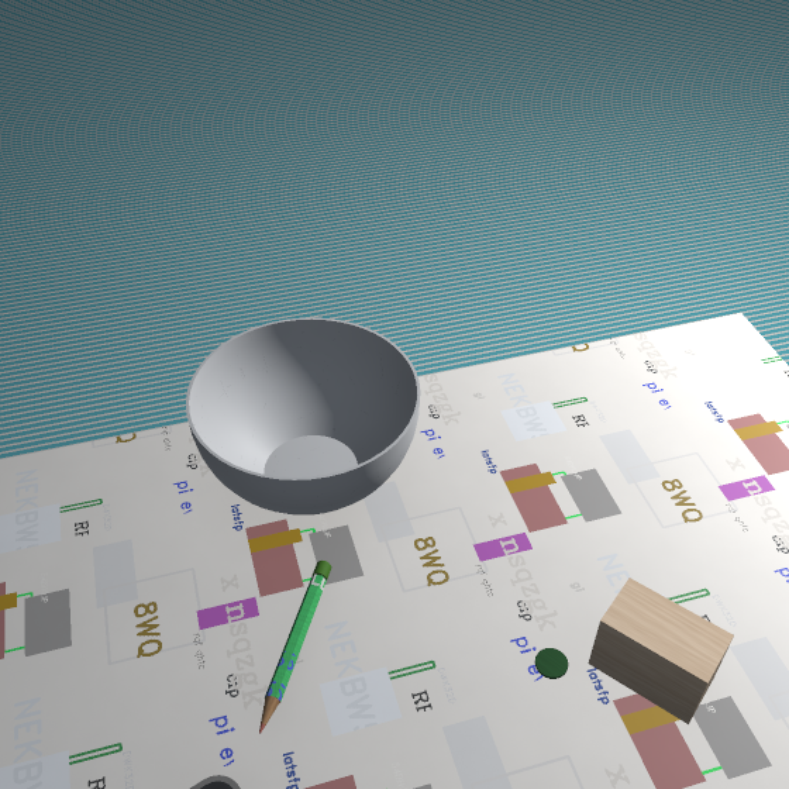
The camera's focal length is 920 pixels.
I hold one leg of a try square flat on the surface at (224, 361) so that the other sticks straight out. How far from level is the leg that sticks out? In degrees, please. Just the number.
5
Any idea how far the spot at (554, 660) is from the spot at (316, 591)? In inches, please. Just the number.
5.7
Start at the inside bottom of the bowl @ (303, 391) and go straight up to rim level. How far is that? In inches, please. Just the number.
2.9
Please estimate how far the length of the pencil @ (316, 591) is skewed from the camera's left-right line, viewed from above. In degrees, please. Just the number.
75
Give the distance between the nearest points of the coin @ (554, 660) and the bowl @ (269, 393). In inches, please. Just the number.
5.4
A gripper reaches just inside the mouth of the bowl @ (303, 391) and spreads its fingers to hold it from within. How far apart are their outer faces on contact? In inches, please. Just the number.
5.6
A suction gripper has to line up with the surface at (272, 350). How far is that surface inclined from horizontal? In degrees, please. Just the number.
79
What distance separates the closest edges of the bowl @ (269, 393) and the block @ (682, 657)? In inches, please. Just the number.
5.9
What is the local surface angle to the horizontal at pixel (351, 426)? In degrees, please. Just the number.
41
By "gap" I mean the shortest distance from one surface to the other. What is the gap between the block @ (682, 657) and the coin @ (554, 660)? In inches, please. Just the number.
0.5
